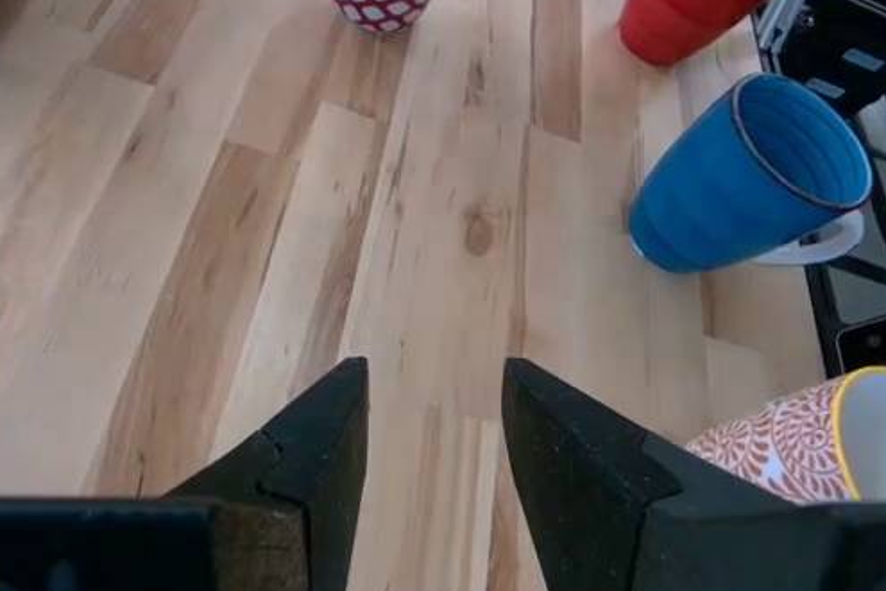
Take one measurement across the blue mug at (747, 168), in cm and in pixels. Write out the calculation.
Physical size ≈ 9.8 cm
Opposite edges: (742, 80), (754, 259)
Apparent size = √((754 − 742)² + (259 − 80)²) = 179 px
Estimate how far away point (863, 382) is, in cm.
23.3
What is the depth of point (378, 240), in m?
0.319
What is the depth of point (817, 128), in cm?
32.1
